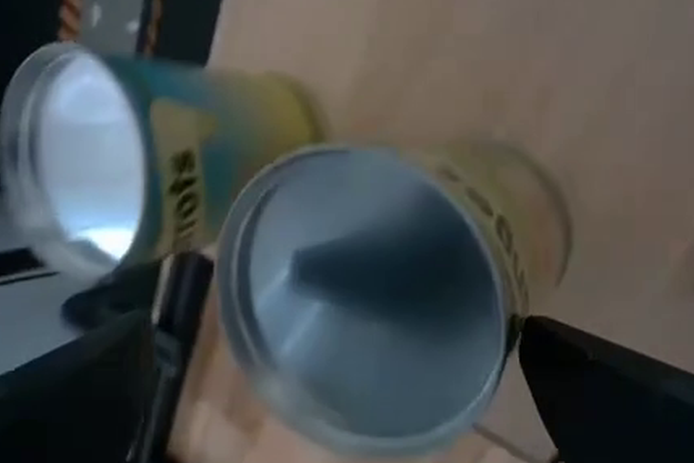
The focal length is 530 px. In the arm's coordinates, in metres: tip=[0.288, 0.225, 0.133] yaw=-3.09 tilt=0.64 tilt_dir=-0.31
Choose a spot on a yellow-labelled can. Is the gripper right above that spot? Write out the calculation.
Yellow-labelled can: at (366, 293)
Spot straight below the gripper: (352, 345)
Error right in the picture ≈ 0.004 m
Error up in the picture ≈ 0.012 m
Picture right, in the arm's axes = (cos(yaw), sin(yaw)) = (cos(-3.09), sin(-3.09)) = (-0.999, -0.052)
Picture up, in the arm's axes = (-sin(yaw), cos(yaw)) = (0.052, -0.999)
Move = error right × picture right + error up × picture up = 0.004 × (-0.999, -0.052) + 0.012 × (0.052, -0.999) = (-0.003, -0.012) m
Target = tip + move = (0.288, 0.225) + (-0.003, -0.012) = (0.285, 0.213) m
Length of the move = √((-0.003)² + (-0.012)²) = 0.012 m
Lined up (within 0.02 m)? 0.012 < 0.02, so yes
